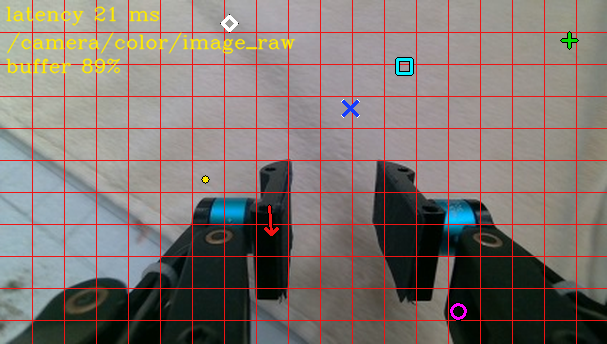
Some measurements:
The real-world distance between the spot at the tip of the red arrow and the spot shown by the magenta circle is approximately 1.8 in.
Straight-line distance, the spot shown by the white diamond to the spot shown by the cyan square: 4.3 in.
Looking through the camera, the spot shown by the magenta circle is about 2.8 in away.
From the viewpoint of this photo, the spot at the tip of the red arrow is 2.9 in away.
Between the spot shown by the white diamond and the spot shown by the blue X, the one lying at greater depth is the spot shown by the white diamond.
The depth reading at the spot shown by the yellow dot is 5.5 in.
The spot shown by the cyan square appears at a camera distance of 6.9 in.
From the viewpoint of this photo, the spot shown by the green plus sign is 7.5 in away.
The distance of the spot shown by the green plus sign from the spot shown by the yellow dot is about 9.0 in.
